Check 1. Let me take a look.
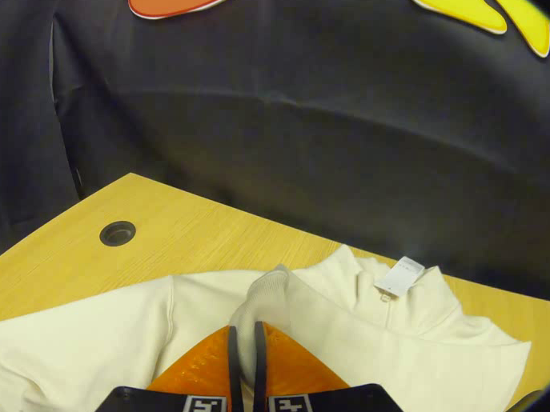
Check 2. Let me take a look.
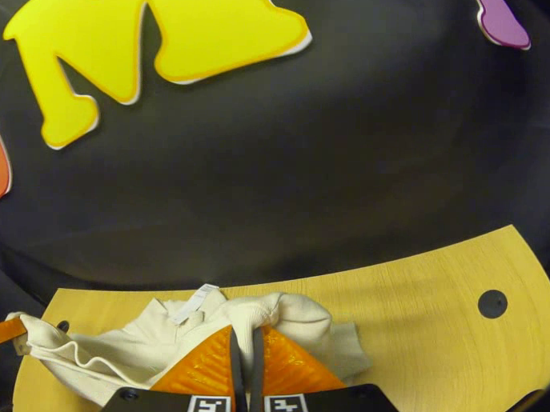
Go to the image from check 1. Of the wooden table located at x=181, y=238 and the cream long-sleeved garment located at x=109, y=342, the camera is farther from the wooden table.
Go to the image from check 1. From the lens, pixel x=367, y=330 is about 0.202 m away.
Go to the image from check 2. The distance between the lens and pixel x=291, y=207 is 0.328 m.
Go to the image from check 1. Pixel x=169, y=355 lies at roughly 0.171 m from the camera.
